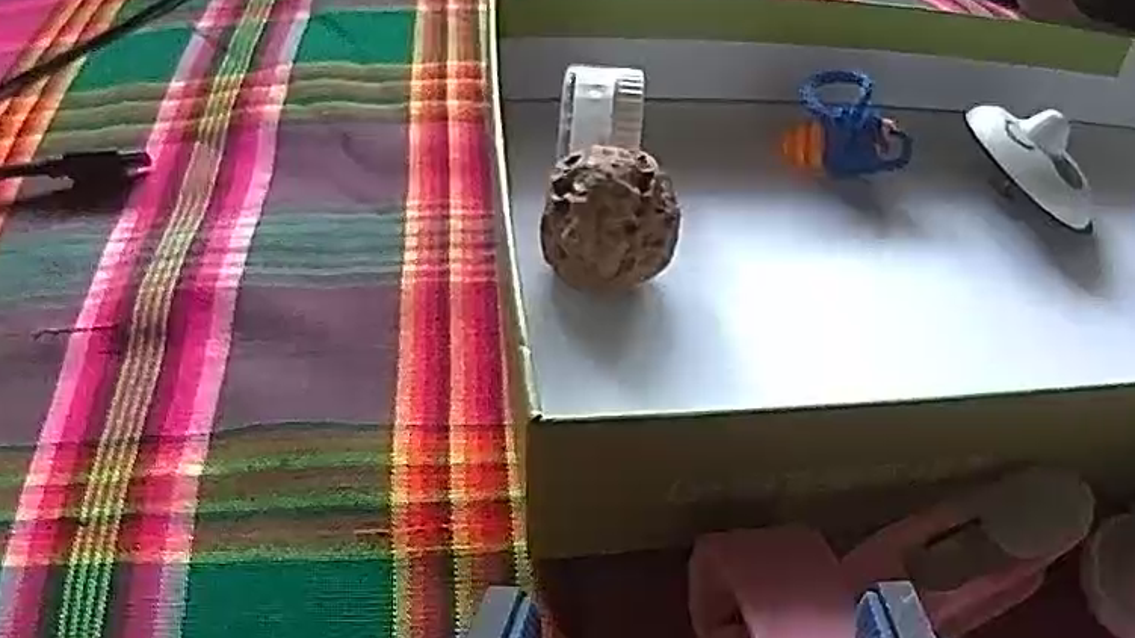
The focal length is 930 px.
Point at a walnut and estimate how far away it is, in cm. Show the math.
Position in the image: (608, 229)
Edges: (597, 291), (625, 149)
Size in the image = sqrt((625 - 597)^2 + (291 - 149)^2) = 145 px
True size: about 2.9 cm
Distance from the camera = focal length * true size / size in the image = 930 * 2.9 / 145 = 18.6 cm
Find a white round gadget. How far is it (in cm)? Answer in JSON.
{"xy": [1028, 147], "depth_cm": 22.9}
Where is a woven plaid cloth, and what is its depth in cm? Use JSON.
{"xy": [95, 516], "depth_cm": 14.3}
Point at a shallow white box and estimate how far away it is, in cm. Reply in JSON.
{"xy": [835, 345], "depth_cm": 19.8}
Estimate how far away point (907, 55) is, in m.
0.259
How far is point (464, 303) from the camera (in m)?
0.191
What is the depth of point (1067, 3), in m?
0.324
